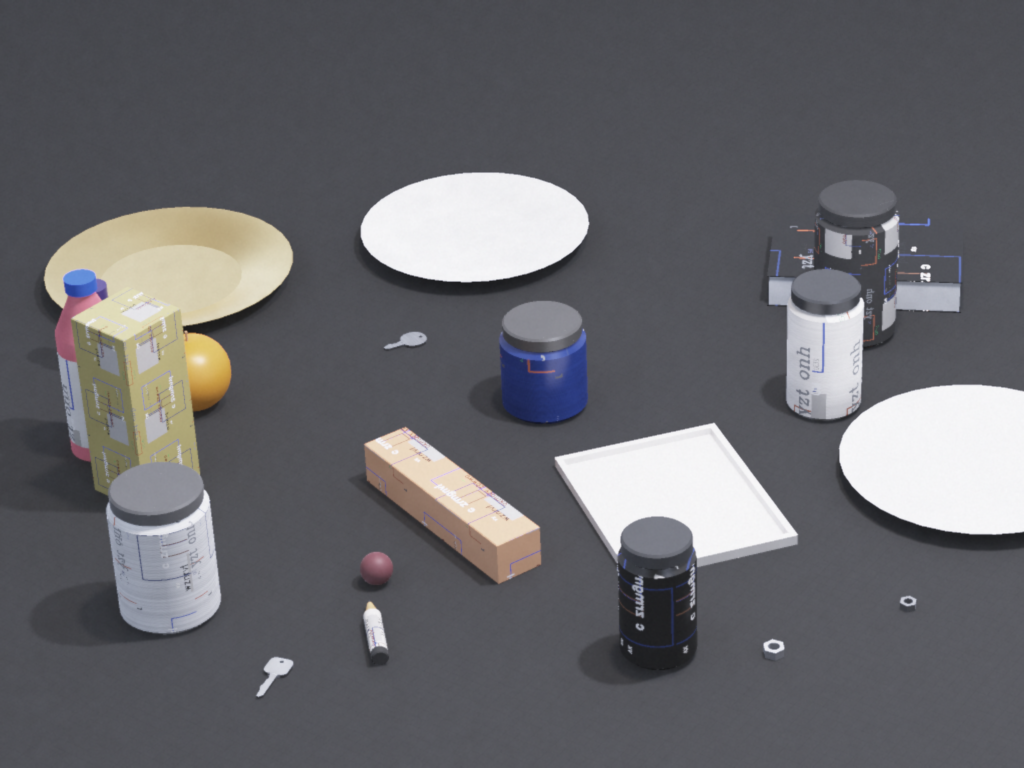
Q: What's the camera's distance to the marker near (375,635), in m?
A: 2.36 m
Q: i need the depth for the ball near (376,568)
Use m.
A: 2.43 m
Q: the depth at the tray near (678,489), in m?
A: 2.55 m
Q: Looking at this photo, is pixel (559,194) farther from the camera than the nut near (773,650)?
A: yes
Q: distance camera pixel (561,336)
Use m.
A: 2.62 m
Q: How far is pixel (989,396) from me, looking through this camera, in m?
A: 2.64 m
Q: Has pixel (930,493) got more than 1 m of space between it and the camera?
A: yes
